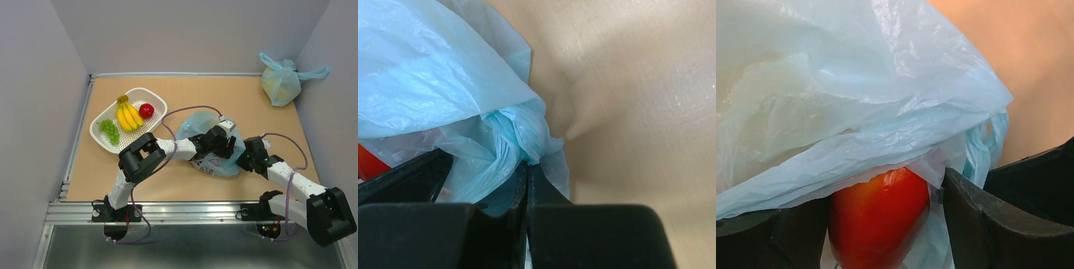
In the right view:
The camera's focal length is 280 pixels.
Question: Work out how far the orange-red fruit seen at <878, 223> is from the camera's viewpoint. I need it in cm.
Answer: 11.4 cm

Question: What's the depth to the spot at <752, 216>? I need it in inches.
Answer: 3.2 in

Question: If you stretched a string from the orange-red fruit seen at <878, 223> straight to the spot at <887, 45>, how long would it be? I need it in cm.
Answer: 7.6 cm

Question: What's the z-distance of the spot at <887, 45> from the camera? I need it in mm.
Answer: 120 mm

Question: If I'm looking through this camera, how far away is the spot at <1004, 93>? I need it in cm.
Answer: 12.8 cm

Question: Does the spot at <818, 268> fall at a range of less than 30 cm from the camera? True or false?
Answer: true

